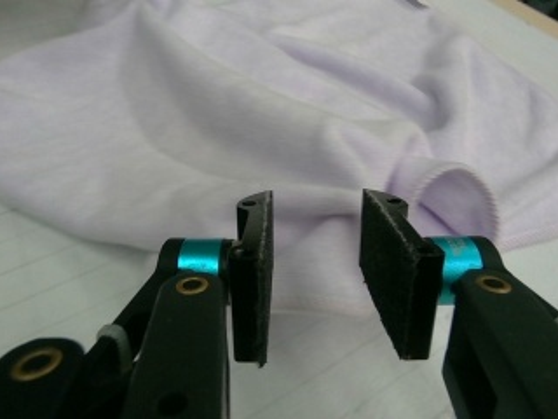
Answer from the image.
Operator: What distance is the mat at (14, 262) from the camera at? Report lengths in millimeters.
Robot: 190
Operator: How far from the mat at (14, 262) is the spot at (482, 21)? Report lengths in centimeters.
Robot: 42.2
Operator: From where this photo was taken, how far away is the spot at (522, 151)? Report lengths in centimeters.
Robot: 25.2
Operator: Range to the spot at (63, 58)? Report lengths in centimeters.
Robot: 26.9
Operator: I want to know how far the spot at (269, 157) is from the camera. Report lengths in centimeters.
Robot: 21.7
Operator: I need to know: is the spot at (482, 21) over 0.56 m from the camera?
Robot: No
